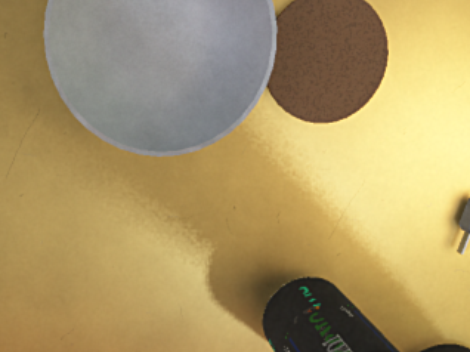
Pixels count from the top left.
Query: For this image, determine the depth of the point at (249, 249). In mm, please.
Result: About 448 mm.
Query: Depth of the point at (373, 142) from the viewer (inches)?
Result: About 17.7 in.
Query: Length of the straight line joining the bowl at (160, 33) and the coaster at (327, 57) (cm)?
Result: About 11.2 cm.
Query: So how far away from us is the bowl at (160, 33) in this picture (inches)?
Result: About 15.5 in.
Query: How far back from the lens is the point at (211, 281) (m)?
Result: About 0.447 m.
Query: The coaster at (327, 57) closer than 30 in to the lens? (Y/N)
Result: Y.
